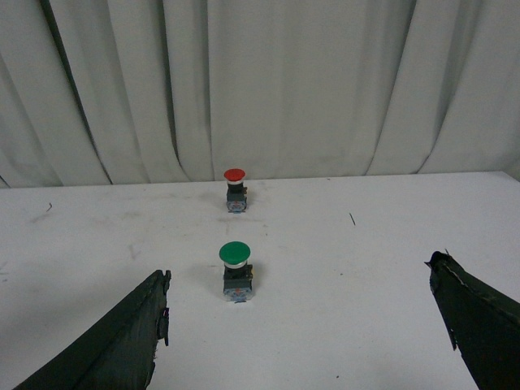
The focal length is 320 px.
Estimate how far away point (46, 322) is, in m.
0.41
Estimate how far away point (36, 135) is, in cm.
63.3
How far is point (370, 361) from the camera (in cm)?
35.4
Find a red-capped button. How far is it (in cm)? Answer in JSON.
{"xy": [233, 175], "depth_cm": 58.5}
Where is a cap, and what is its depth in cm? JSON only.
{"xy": [236, 252], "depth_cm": 40.4}
